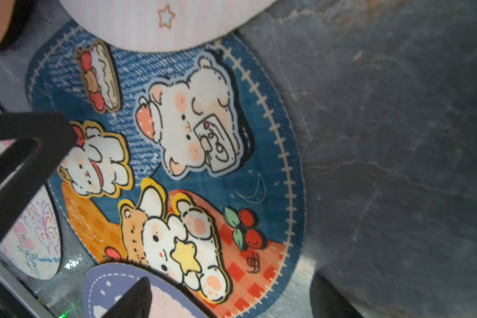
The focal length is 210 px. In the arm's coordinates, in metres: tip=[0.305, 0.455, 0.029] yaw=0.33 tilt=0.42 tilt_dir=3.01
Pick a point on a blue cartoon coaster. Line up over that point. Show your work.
Blue cartoon coaster: at (176, 184)
Going straight down, the gripper lands at: (239, 273)
Gap right in the image ≈ -0.034 m
Gap up in the image ≈ 0.041 m
Image right, in the arm's axes = (cos(yaw), sin(yaw)) = (cos(0.33), sin(0.33)) = (0.946, 0.324)
Image up, in the arm's axes = (-sin(yaw), cos(yaw)) = (-0.324, 0.946)
Move = gap right × image right + gap up × image up = -0.034 × (0.946, 0.324) + 0.041 × (-0.324, 0.946) = (-0.045, 0.028) m
New position = tip + move = (0.305, 0.455) + (-0.045, 0.028) = (0.260, 0.483) m
Length of the move = √((-0.045)² + 0.028²) = 0.053 m
Lined up before the move (within 0.02 m)? 0.053 ≥ 0.02, so no
